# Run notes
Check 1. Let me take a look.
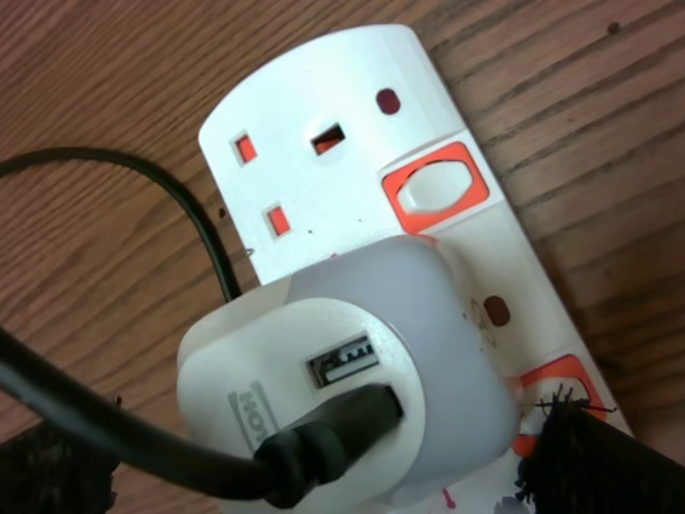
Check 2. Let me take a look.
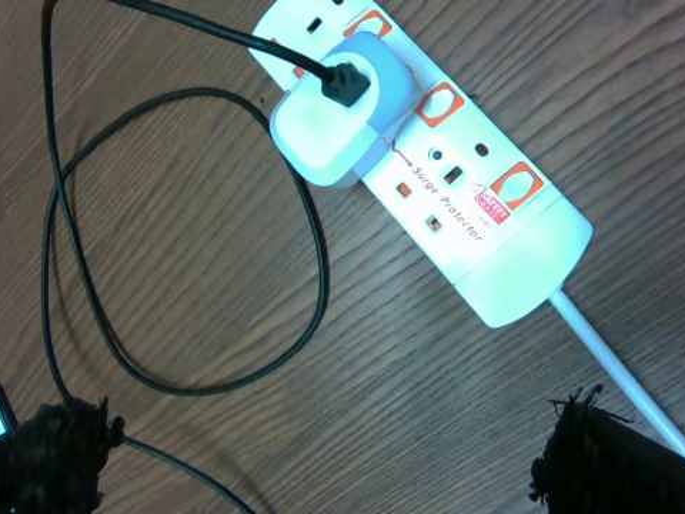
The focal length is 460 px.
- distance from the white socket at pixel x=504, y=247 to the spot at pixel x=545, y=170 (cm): 4.9
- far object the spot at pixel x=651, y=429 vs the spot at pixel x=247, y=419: spot at pixel x=247, y=419
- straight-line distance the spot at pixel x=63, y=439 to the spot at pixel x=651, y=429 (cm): 25.1
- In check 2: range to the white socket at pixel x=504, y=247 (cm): 21.8
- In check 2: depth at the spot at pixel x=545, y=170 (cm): 23.3
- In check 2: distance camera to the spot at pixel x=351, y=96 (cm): 19.7
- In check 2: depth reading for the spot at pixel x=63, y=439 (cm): 7.8
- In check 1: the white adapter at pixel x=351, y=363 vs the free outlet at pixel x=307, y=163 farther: free outlet
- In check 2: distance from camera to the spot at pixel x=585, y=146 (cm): 22.7
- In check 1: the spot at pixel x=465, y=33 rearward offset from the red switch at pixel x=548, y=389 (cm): 2.6
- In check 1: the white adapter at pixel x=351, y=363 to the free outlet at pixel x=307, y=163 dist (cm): 5.8
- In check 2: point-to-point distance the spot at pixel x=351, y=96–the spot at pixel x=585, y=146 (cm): 11.9
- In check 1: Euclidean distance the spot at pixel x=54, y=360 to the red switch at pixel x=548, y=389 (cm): 19.6
